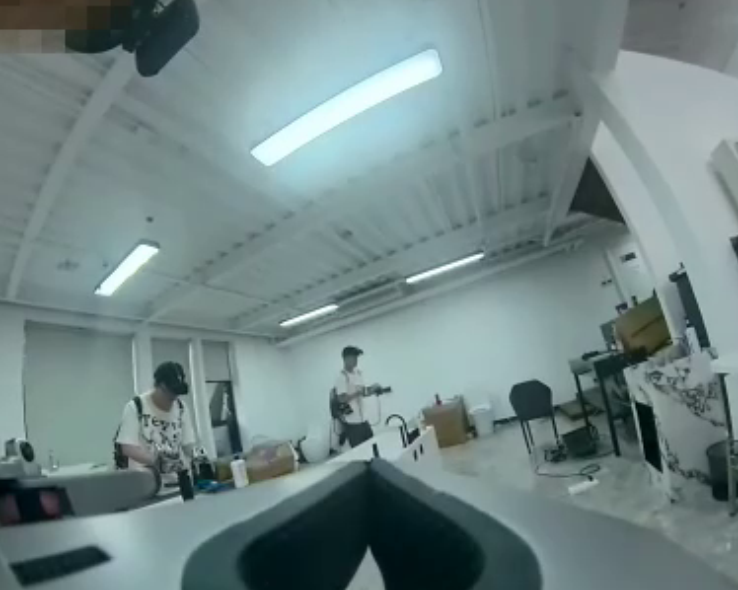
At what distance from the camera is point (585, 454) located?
81.53 inches

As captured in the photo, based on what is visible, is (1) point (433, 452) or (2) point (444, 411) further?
(2) point (444, 411)

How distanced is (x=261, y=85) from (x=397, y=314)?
387.0 cm

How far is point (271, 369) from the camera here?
16.135 feet

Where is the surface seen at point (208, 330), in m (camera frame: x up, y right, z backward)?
(-0.555, -2.630, -4.473)

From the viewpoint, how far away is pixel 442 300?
4.659 metres

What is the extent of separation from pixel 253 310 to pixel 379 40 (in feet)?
13.550

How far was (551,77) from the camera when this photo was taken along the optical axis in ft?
5.753

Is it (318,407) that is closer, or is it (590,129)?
(590,129)

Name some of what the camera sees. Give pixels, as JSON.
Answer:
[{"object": "small dark bin", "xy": [719, 468]}]

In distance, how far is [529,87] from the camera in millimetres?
1843

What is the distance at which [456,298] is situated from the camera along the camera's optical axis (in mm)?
4599

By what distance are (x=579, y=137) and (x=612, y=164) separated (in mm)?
413

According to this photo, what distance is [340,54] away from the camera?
144.7cm

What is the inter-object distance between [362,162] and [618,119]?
187.8 cm

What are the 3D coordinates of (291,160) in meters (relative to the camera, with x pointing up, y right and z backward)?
(1.038, -0.595, -2.158)

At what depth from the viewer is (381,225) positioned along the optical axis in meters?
3.369
